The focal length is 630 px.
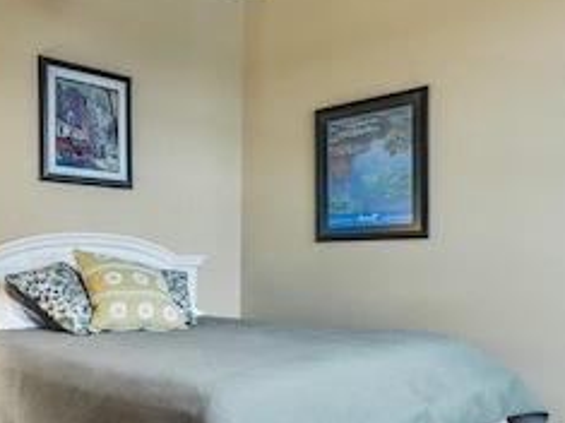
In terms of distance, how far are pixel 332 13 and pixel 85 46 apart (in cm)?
152

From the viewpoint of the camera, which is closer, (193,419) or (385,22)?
(193,419)

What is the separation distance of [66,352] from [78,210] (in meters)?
1.49

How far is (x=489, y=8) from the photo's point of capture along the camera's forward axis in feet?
10.9

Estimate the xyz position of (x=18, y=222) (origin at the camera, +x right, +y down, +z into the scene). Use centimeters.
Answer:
(-141, 7, 335)

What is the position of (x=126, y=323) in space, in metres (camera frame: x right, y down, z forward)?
(-0.74, 0.54, 2.94)

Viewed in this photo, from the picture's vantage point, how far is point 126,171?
3.86 meters

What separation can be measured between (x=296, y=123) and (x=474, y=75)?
4.14 feet

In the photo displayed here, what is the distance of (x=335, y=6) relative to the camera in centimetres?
406

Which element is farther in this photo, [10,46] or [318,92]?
[318,92]

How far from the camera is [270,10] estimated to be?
14.7ft

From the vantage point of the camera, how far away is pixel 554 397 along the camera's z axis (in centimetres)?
296

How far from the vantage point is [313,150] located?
4084 mm

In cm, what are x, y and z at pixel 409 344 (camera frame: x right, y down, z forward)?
(49, 52, 238)

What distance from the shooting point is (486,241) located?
3229mm

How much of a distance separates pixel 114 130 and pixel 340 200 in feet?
4.66

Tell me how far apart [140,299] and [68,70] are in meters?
1.43

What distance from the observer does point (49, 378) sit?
2.12 metres

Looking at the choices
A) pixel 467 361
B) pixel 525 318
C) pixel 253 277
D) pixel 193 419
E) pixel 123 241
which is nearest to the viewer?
pixel 193 419

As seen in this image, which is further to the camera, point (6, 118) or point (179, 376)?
point (6, 118)

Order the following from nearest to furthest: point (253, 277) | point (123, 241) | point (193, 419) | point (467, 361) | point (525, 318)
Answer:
1. point (193, 419)
2. point (467, 361)
3. point (525, 318)
4. point (123, 241)
5. point (253, 277)

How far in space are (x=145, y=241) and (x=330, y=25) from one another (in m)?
1.78

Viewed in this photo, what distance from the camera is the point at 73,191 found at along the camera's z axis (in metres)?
3.62
